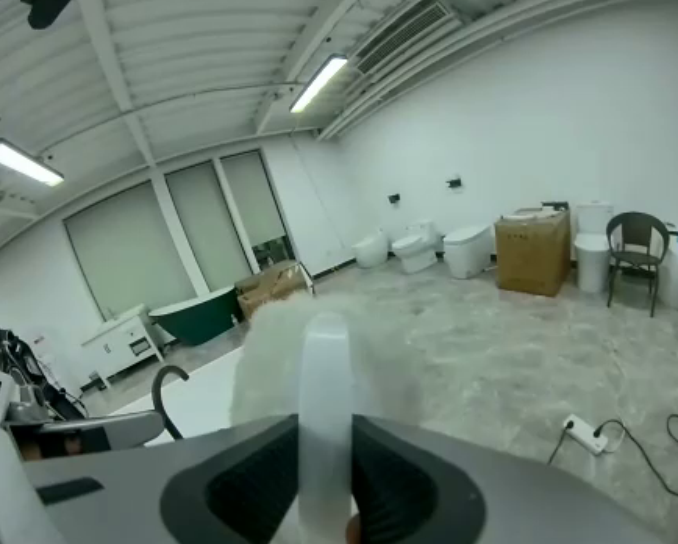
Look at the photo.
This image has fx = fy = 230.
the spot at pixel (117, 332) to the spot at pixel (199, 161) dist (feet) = 10
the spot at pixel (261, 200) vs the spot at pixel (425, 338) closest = spot at pixel (425, 338)
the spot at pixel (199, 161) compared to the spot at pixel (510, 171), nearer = spot at pixel (510, 171)
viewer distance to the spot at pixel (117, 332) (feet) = 8
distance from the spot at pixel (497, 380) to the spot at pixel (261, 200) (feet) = 14
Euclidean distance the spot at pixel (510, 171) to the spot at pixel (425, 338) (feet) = 7
